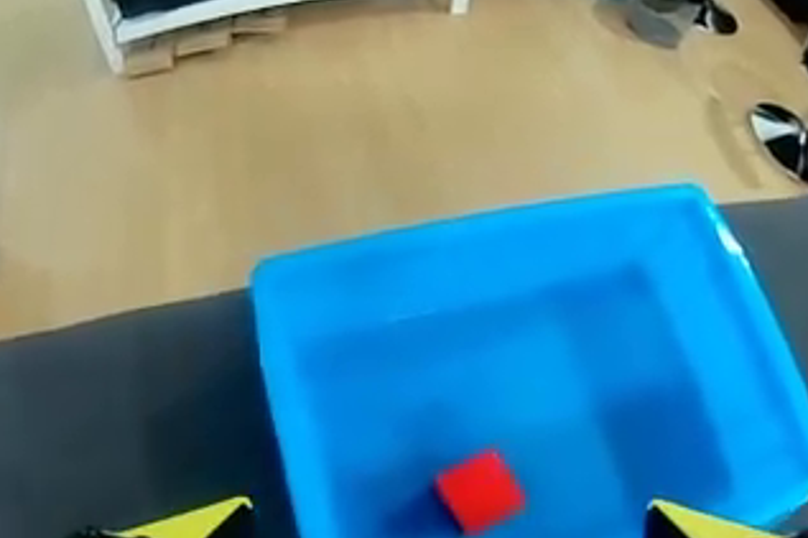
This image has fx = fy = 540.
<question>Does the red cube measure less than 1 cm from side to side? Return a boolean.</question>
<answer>False</answer>
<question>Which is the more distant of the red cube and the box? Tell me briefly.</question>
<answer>Looks like the box.</answer>
